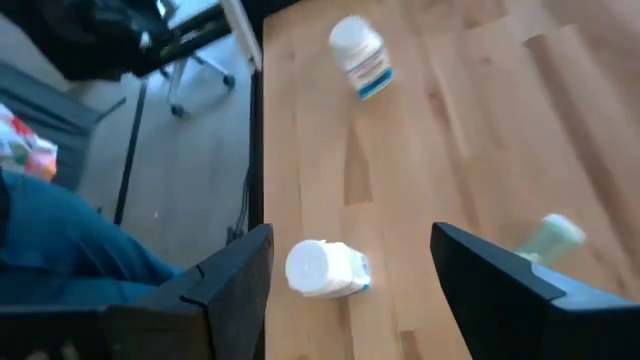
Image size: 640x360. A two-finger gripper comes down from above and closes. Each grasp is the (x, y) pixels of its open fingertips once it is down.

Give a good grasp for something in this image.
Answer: [[318, 222], [332, 327]]

